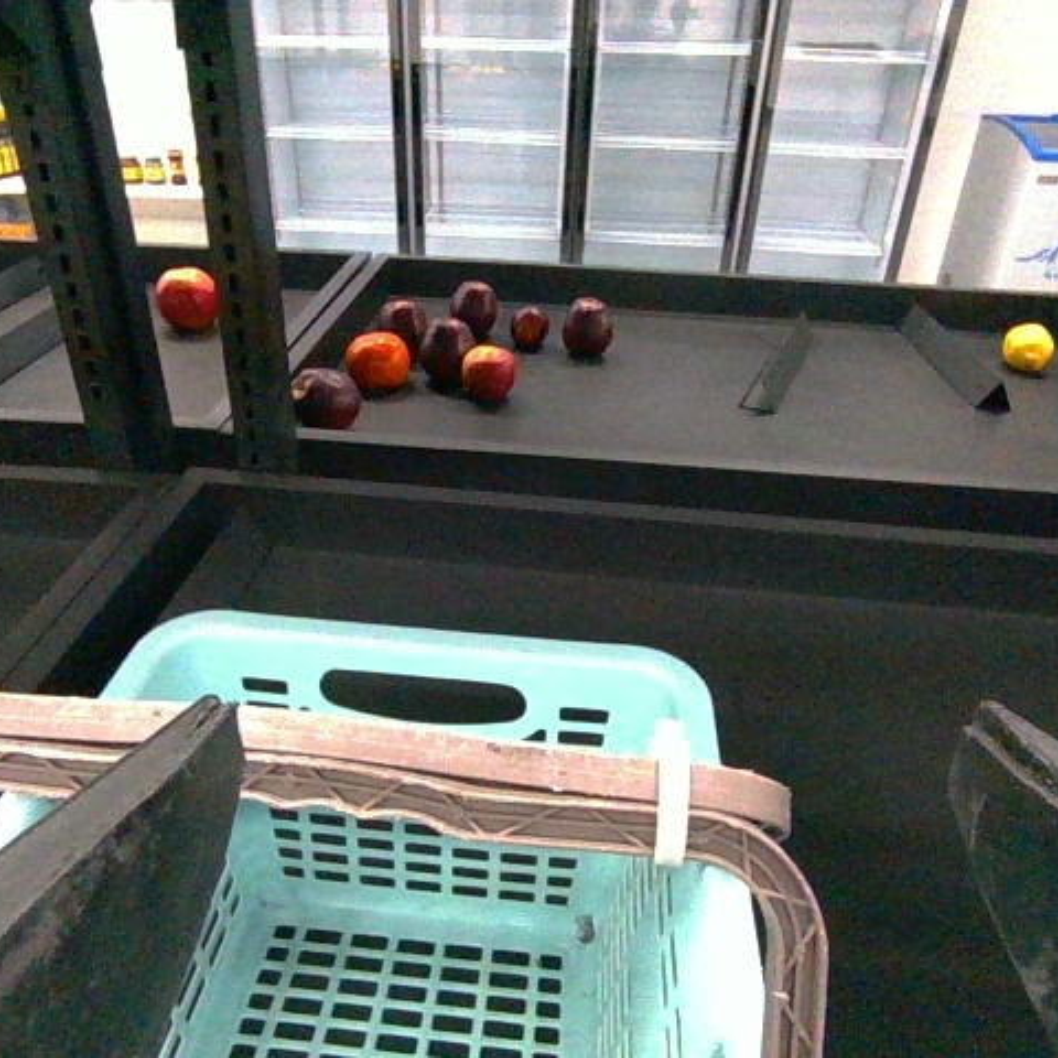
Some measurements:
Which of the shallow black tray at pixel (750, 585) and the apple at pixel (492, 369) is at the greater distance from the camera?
The apple
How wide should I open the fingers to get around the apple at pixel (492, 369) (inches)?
2.8 in
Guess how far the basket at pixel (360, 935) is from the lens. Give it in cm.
51.8 cm
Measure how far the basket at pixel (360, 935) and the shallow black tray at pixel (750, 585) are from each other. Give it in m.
0.478 m
